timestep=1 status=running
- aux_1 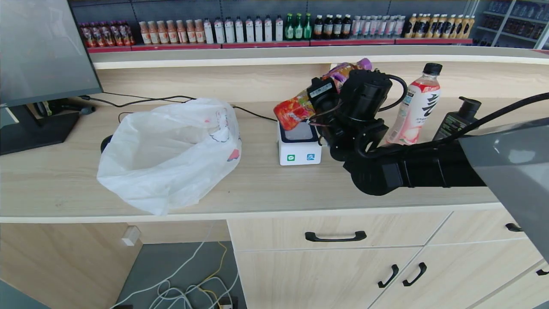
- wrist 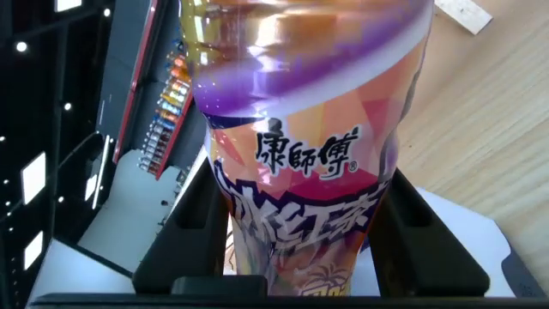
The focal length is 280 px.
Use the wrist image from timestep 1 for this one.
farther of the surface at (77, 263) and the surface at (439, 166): The surface at (77, 263).
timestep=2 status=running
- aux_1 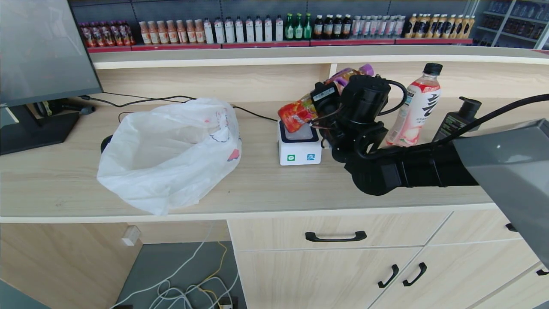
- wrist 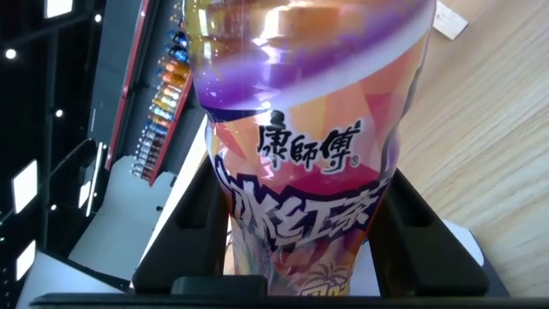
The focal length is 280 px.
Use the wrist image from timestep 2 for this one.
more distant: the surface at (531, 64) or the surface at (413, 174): The surface at (413, 174).
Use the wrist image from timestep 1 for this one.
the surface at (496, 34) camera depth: 9.9 inches.
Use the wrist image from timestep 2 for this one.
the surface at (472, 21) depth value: 10.2 inches.
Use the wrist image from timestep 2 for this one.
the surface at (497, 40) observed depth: 8.9 inches.
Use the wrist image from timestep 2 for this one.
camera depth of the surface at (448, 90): 9.9 inches.
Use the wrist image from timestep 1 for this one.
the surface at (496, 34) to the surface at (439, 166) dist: 5.1 inches.
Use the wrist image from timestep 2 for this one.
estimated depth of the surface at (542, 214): 6.1 inches.
